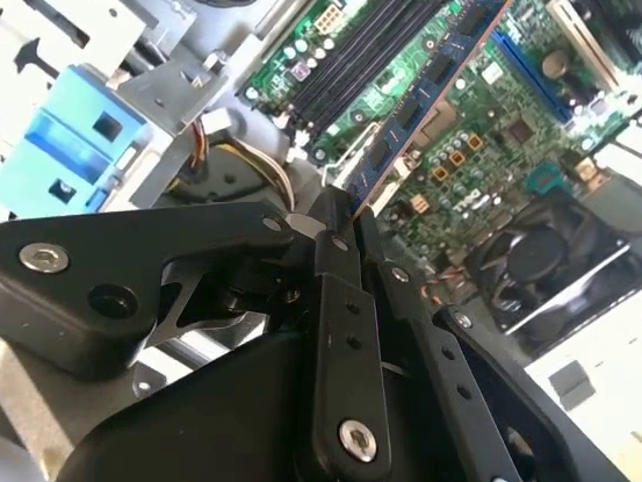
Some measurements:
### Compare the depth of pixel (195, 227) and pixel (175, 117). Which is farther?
pixel (175, 117)

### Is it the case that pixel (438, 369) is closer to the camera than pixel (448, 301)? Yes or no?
yes

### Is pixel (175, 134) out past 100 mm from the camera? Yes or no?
yes

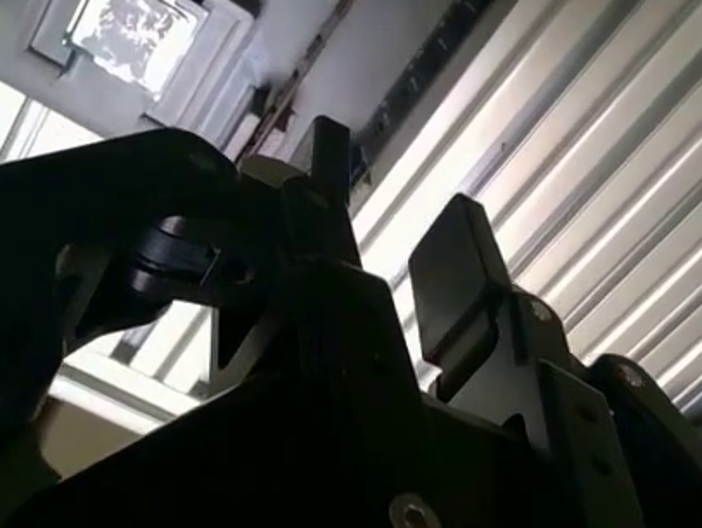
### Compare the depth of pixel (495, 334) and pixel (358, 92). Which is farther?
pixel (358, 92)

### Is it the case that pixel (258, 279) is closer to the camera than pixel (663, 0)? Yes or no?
yes

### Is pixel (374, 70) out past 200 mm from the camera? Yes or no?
yes

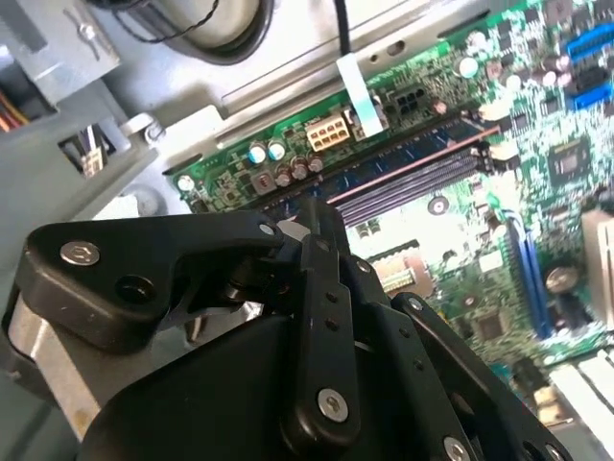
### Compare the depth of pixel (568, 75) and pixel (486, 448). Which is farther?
pixel (568, 75)

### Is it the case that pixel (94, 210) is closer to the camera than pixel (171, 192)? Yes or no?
yes

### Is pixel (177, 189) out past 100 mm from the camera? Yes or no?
yes

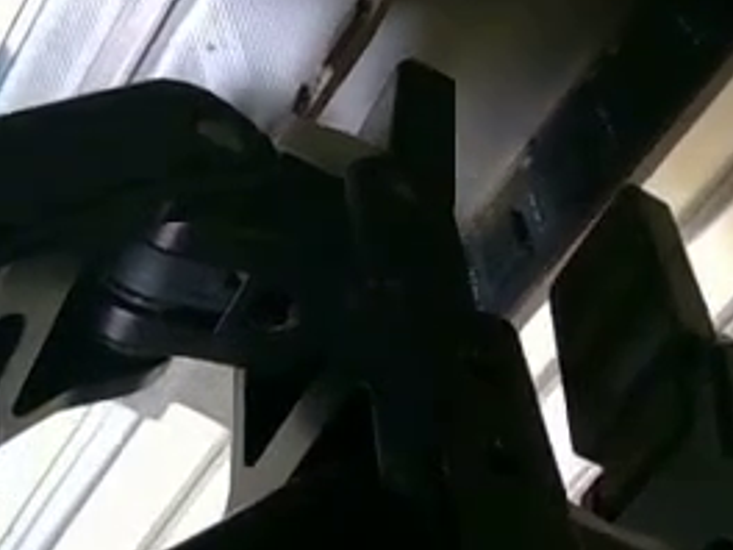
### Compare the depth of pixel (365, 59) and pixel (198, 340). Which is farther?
pixel (365, 59)

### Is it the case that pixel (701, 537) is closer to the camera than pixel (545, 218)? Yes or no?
yes

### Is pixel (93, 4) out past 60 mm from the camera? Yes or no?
yes

